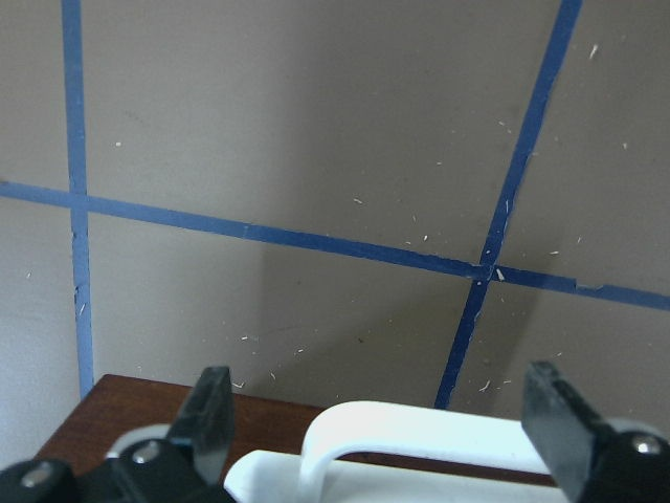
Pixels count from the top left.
- hey which is further back, the surface at (414, 213) or the surface at (440, 381)
A: the surface at (414, 213)
B: the surface at (440, 381)
- B
- What's the depth to the surface at (42, 477)?
A: 3.5 cm
B: 9.0 cm
C: 5.6 cm
- B
- From the camera, how far is the surface at (542, 320)?
A: 99.4 cm
B: 54.0 cm
C: 182.9 cm
D: 29.4 cm
- D
- depth from camera for the surface at (132, 301)
A: 58.6 cm
B: 30.4 cm
- B
